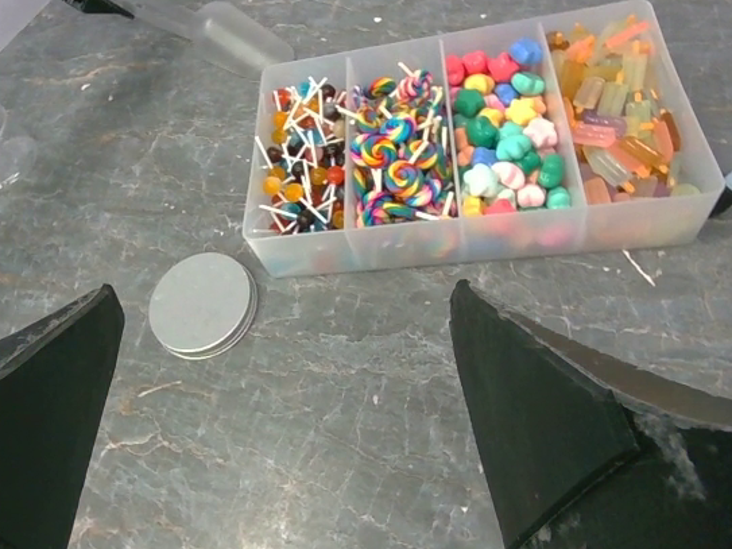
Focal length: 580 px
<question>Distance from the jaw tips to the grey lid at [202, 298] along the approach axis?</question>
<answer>15.6 centimeters</answer>
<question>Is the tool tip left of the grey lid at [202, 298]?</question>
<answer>No</answer>
